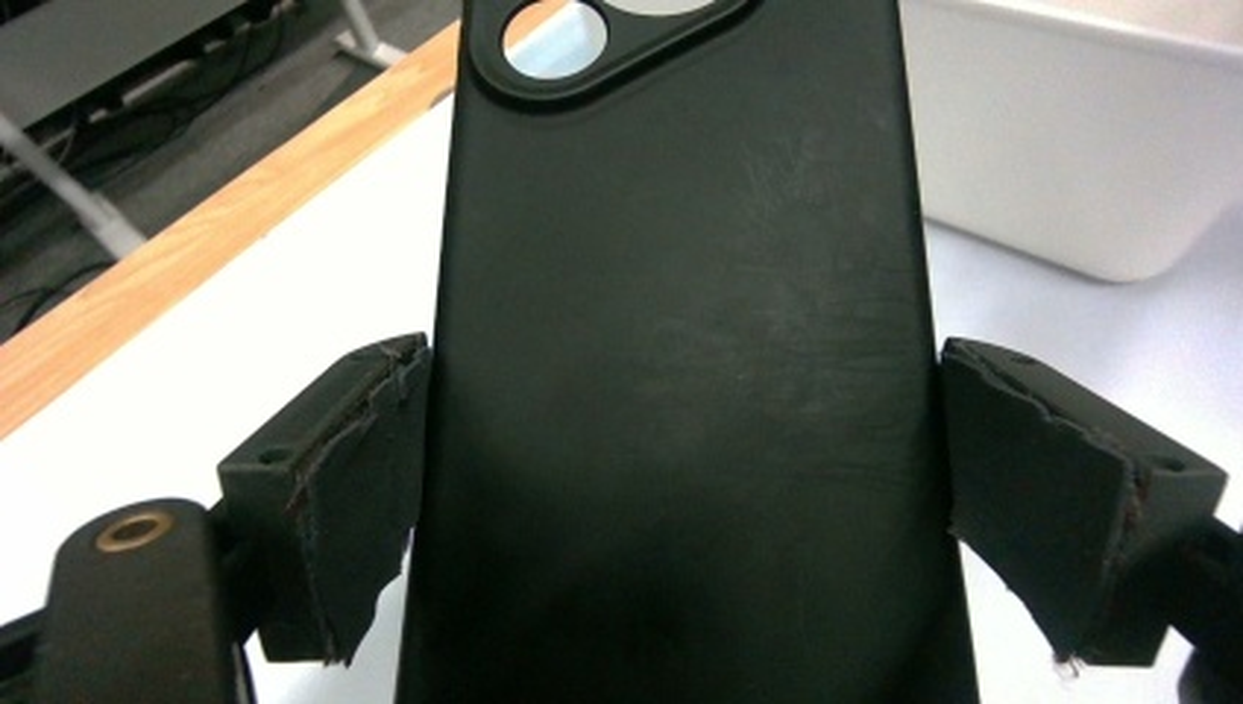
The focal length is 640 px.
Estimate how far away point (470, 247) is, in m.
0.092
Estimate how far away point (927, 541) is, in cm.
8.4
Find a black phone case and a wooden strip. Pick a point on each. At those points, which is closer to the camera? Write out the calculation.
Black phone case: at (684, 544), depth ~ 8.4 cm
Wooden strip: at (98, 321), depth ~ 33.8 cm
Depths: 8.4 < 33.8
Closer to the camera: black phone case
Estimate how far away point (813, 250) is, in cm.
9.2
